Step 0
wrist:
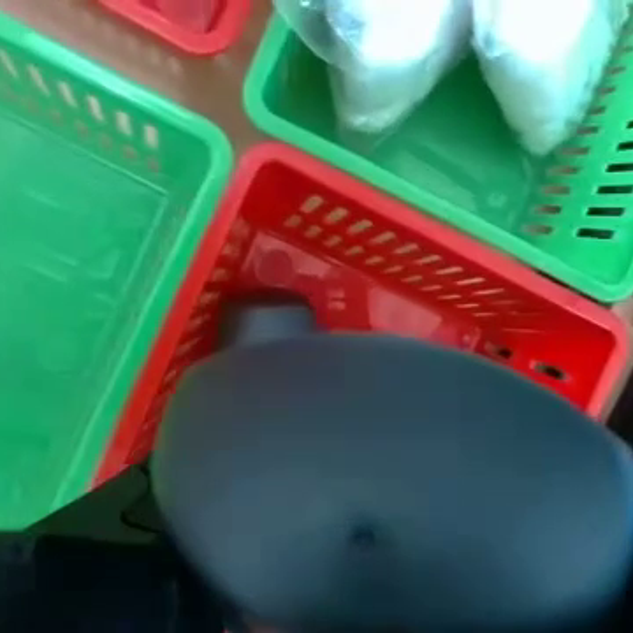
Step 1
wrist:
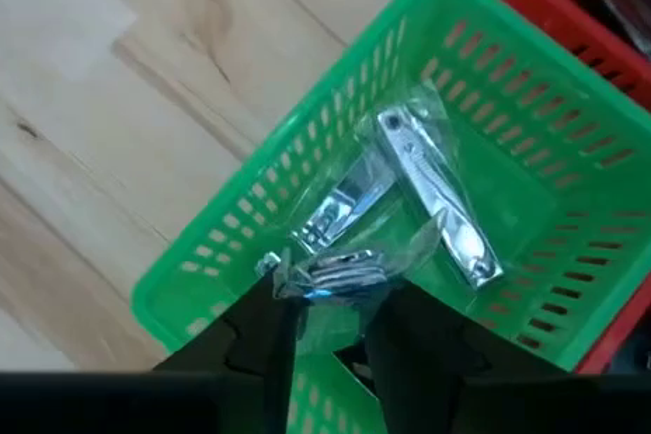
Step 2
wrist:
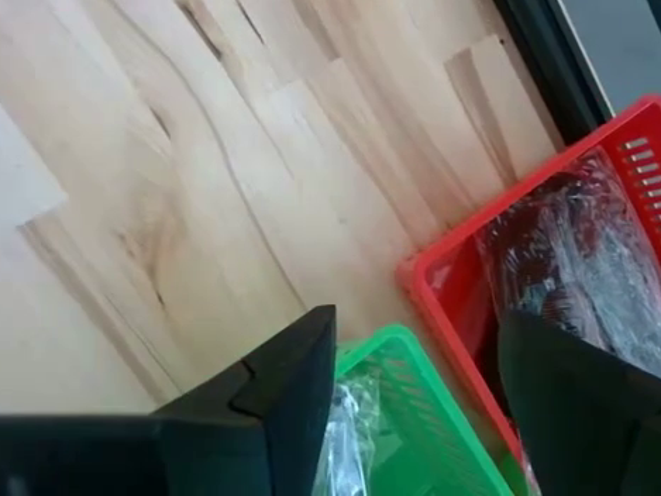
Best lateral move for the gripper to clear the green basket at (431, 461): left.
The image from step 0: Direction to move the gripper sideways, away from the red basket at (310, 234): right.
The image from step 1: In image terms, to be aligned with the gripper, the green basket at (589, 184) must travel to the left.
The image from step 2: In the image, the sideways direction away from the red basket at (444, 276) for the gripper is left.
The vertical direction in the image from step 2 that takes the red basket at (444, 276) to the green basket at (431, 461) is down.
